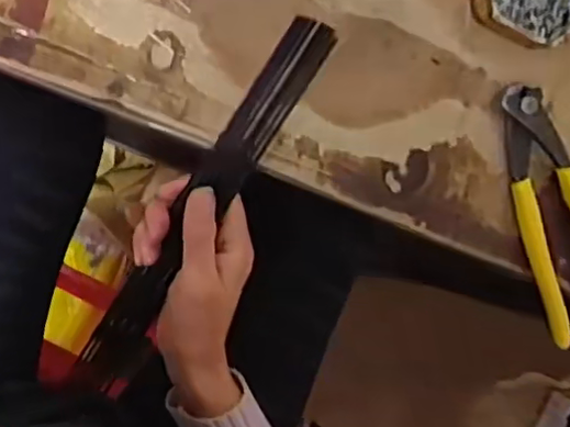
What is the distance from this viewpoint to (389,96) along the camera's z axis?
1.433 ft

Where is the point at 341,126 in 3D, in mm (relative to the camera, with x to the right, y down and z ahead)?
(33, -55, 431)

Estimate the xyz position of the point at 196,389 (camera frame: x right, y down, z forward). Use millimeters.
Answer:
(-58, 112, 432)

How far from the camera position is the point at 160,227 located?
1.374ft

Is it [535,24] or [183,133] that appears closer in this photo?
[183,133]

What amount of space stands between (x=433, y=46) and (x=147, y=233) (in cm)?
21.6

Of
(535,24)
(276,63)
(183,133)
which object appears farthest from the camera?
(535,24)

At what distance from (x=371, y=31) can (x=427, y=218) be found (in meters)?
0.12

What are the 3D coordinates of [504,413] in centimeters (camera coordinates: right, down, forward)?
(18.8, 17.6, 65.8)

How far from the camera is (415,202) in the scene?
445 mm

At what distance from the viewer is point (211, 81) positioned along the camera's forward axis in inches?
15.77

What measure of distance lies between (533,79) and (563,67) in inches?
0.71

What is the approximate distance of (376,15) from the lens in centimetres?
42.7

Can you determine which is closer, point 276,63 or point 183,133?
point 276,63

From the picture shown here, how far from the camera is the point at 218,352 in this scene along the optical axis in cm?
42.4

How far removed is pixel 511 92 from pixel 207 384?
263mm

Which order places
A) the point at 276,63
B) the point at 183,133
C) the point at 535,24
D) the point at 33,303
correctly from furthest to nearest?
1. the point at 33,303
2. the point at 535,24
3. the point at 183,133
4. the point at 276,63

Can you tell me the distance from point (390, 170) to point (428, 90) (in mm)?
57

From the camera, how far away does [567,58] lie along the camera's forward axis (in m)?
0.46

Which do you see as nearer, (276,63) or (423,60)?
(276,63)

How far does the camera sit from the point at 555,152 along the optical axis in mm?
458

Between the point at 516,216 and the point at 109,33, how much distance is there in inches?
11.03

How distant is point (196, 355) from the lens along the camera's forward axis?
0.42 metres
